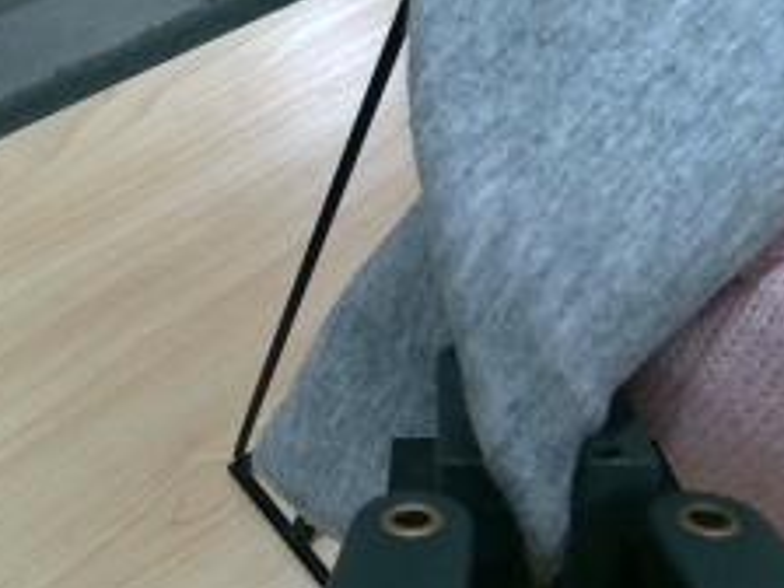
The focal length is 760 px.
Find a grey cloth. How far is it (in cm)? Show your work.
Position in the image: (663, 82)
Opposite edges: (415, 0), (739, 267)
Size in the image = sqrt((739 - 415)**2 + (267 - 0)**2) = 420 px
Physical size ~ 5.2 cm
Distance = focal length * physical size / size in the image = 760 * 5.2 / 420 = 9.4 cm
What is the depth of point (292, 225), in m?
0.291
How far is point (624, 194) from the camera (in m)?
0.089
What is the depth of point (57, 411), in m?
0.244
